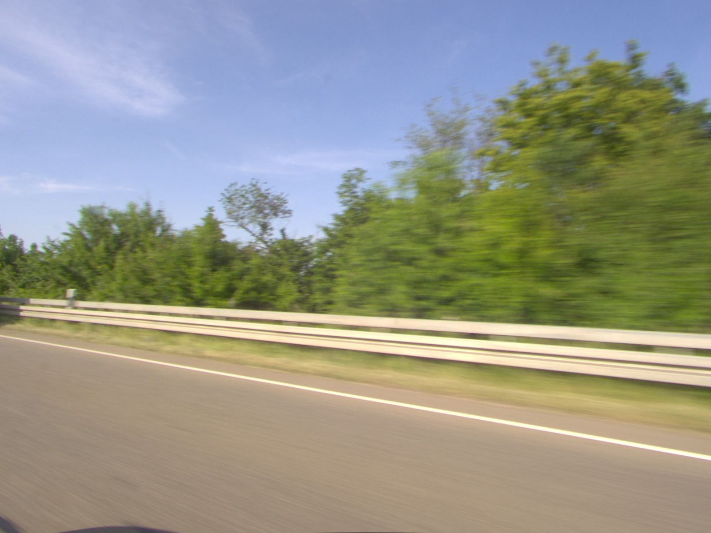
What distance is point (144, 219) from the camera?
2036 centimetres

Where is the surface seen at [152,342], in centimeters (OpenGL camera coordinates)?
(-461, -166, -1002)

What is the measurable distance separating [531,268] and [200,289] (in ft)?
35.5

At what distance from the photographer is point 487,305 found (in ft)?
29.2

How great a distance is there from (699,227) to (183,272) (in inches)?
595

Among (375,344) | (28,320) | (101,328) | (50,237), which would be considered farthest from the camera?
(50,237)

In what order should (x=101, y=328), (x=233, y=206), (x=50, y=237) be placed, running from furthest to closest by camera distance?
(x=233, y=206), (x=50, y=237), (x=101, y=328)

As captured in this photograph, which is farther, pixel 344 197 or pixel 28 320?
pixel 344 197

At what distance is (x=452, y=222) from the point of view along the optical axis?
976cm

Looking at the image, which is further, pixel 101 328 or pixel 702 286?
pixel 101 328

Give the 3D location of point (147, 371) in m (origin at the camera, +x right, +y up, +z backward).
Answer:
(-3.44, -1.69, -7.31)

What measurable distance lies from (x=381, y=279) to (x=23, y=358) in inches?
294

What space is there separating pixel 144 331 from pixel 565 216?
1068cm

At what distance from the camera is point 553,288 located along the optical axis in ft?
27.2

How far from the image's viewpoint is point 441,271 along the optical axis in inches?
378

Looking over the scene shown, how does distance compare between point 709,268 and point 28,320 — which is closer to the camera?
point 709,268

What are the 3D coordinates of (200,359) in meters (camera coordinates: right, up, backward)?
(-2.98, -1.72, -8.45)

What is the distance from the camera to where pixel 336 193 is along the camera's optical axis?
2802 centimetres

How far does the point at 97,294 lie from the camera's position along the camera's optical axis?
59.5ft

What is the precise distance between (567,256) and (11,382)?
32.1 ft

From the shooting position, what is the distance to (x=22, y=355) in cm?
893

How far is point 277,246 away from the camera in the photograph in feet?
104

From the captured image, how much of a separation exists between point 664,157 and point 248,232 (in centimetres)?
2840
